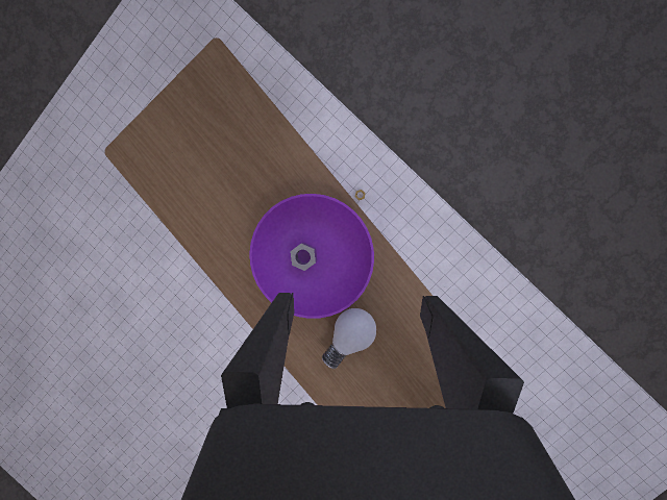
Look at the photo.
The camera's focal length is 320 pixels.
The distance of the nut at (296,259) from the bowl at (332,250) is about 2.0 in.
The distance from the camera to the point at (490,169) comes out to 44.6 in.
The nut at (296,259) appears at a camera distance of 16.8 in.
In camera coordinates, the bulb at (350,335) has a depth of 15.5 in.
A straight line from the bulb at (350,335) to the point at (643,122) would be 52.6 in long.
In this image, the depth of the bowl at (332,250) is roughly 17.2 in.
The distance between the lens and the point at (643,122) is 42.2 in.
